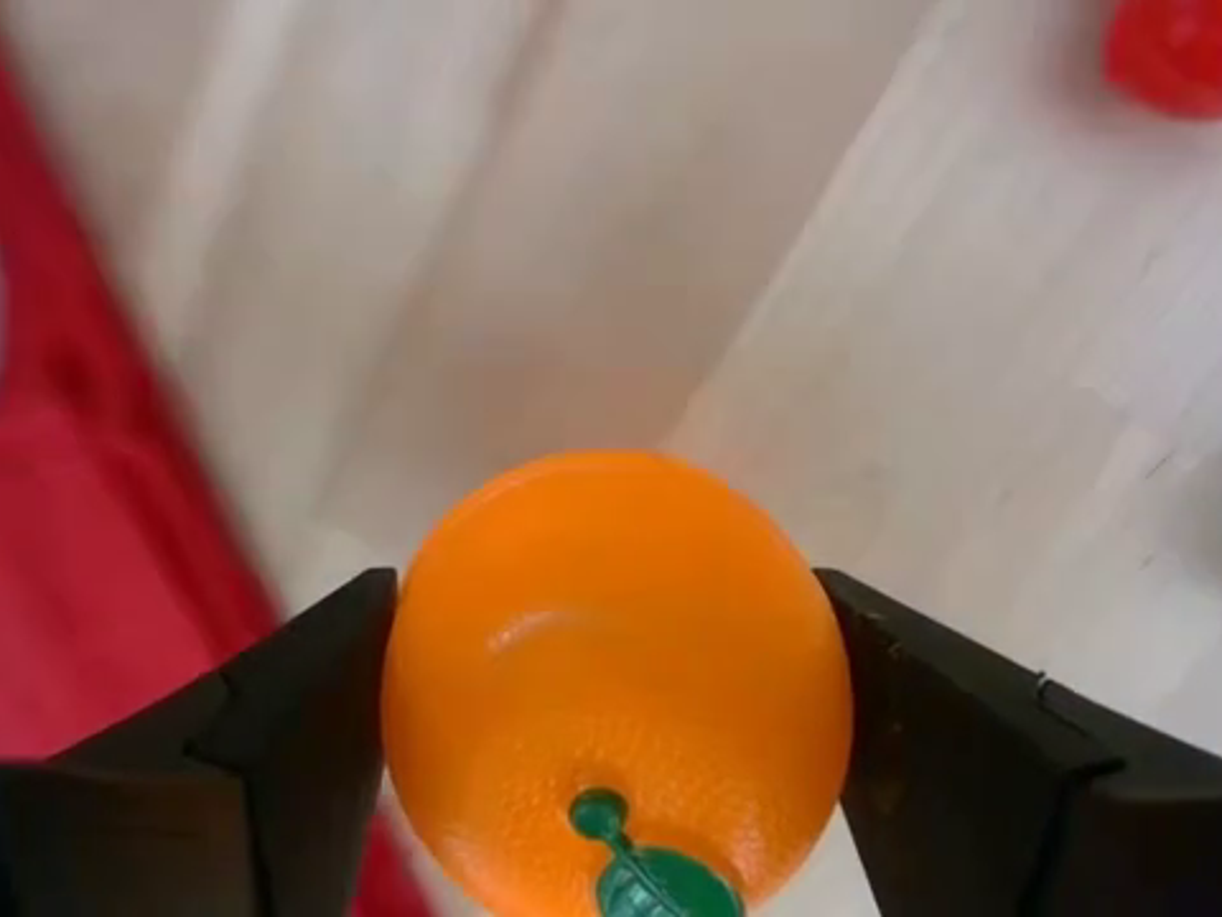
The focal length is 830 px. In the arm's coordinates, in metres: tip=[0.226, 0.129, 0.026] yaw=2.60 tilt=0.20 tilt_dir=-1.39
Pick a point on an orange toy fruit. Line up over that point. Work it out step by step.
Orange toy fruit: pixel (617, 676)
Spot straight below the gripper: (608, 611)
Gap right in the picture ≈ 0.002 m
Gap up in the picture ≈ 0.006 m (measured parallel to the ground, though from here the point appears below the landing spot)
Picture right, in the arm's axes = (cos(yaw), sin(yaw)) = (cos(2.60), sin(2.60)) = (-0.857, 0.516)
Picture up, in the arm's axes = (-sin(yaw), cos(yaw)) = (-0.516, -0.857)
Move = gap right × picture right + gap up × picture up = 0.002 × (-0.857, 0.516) + 0.006 × (-0.516, -0.857) = (-0.005, -0.004) m
Goal = tip + move = (0.226, 0.129) + (-0.005, -0.004) = (0.221, 0.125) m
Length of the move = √((-0.005)² + (-0.004)²) = 0.006 m
Lined up before the move (within 0.02 m)? 0.006 < 0.02, so yes
